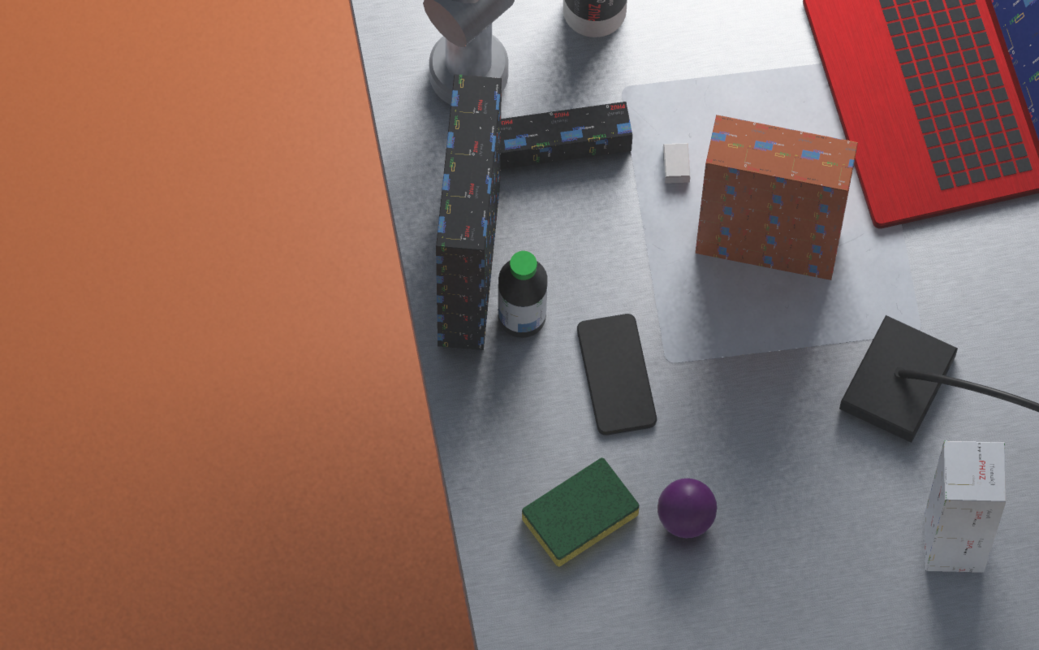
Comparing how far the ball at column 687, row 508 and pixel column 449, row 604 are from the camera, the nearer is the ball at column 687, row 508.
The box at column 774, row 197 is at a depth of four hundred sixty-five centimetres.
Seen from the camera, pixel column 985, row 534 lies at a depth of four hundred fifty-seven centimetres.
